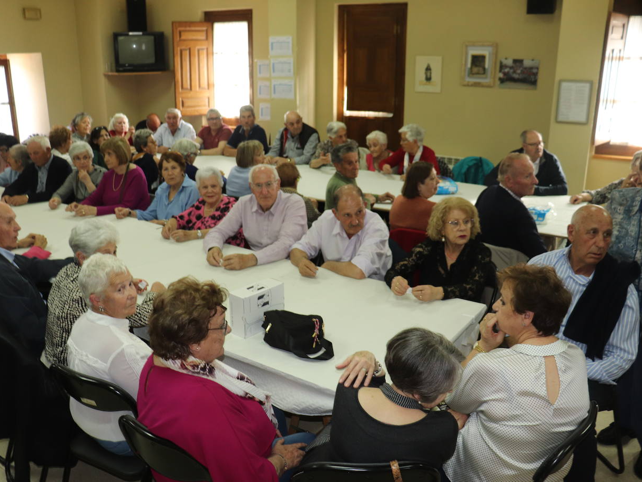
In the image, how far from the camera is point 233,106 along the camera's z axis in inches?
404

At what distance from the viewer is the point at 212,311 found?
78.1 inches

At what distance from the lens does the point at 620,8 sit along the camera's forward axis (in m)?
6.11

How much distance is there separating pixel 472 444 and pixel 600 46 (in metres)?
5.40

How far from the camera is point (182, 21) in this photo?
9986 mm

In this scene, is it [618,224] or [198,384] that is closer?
[198,384]

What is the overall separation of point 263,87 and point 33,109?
13.0 feet

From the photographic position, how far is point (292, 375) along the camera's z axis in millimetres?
2278

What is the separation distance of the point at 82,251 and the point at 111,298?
74 centimetres

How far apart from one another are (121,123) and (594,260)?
22.2 feet

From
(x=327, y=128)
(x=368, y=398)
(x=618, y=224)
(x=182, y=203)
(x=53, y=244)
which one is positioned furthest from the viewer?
(x=327, y=128)

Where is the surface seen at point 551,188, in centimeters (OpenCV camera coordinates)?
(206, -47, 537)

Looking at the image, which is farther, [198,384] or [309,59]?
[309,59]

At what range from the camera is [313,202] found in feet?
15.8

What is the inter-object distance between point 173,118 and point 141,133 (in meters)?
1.72

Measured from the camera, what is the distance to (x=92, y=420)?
2.30 m

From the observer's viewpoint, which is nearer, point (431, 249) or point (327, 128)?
point (431, 249)

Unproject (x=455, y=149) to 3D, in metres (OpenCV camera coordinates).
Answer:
(1.79, -1.21, 7.93)

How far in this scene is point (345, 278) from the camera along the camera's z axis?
3.26 metres

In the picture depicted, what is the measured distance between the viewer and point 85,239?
9.53 ft

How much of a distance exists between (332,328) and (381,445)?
3.14 ft

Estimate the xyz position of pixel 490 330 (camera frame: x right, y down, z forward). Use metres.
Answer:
(0.66, 0.35, 2.33)

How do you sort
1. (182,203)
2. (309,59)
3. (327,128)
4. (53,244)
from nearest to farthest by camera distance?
(53,244)
(182,203)
(327,128)
(309,59)
